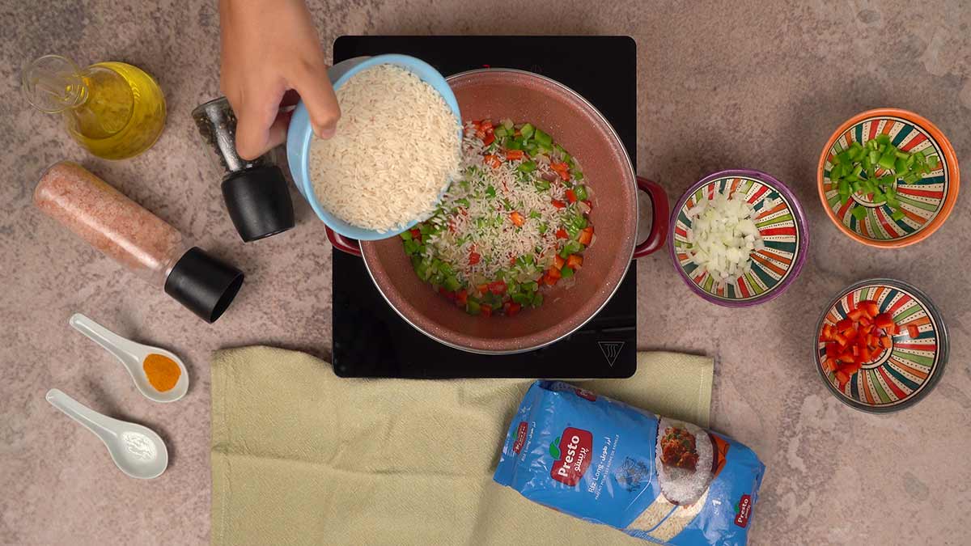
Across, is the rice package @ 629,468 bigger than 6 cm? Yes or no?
Yes
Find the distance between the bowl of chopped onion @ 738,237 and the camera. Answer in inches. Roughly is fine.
31 in
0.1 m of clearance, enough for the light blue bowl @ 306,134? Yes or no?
No
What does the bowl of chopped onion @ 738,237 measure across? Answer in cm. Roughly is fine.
13 cm
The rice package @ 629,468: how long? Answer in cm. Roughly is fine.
24 cm
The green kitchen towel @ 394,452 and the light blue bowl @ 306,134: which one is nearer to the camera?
The light blue bowl
